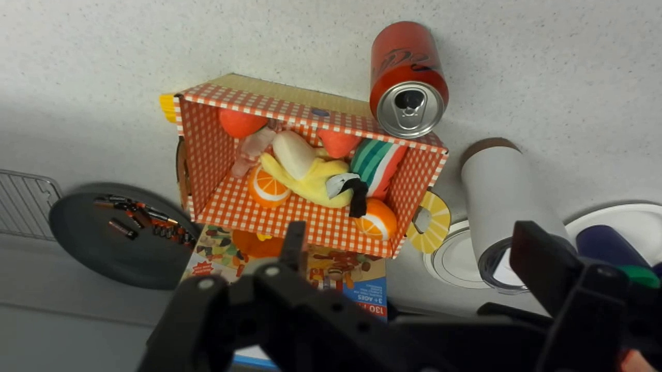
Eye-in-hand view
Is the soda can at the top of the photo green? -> No, it's red.
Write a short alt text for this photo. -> A checked box of toy fruit sits on a pale speckled surface among a drink can, a dark plate and other items.
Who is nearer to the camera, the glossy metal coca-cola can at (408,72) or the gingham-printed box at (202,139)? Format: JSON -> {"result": "glossy metal coca-cola can"}
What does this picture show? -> It shows a view past a dark gripper of an open box holding soft toy fruit, with a soda can, a white cylinder, a dark dish of batteries and some white plates around it.
